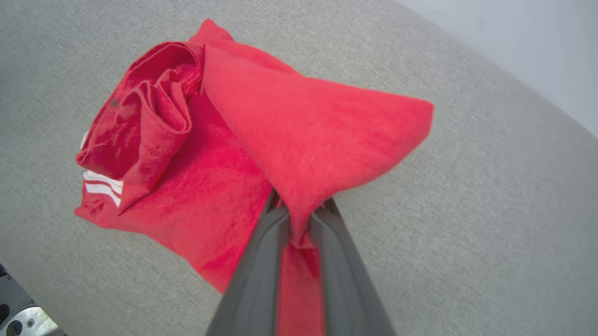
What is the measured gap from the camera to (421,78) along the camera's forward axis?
0.816 ft

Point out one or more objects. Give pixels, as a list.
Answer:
- garment [289,135]

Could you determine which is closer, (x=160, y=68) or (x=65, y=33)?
(x=160, y=68)

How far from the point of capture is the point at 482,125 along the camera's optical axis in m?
0.240

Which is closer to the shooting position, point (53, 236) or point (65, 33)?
point (53, 236)

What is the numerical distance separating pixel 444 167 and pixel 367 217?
9.5 cm

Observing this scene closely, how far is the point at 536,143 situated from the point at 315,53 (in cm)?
27.1

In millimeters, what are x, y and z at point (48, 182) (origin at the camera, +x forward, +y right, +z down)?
(190, -218, 15)

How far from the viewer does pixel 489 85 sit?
0.267m

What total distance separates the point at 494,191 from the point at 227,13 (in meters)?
0.331

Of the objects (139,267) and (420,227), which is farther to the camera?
(420,227)

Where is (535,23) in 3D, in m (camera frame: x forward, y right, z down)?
(0.355, 0.403, -0.240)

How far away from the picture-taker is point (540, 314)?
0.191 meters

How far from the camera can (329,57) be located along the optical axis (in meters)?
0.240

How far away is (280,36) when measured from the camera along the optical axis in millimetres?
242

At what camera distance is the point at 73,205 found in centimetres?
18.6

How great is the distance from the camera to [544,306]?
194 millimetres

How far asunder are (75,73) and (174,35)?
0.331 feet
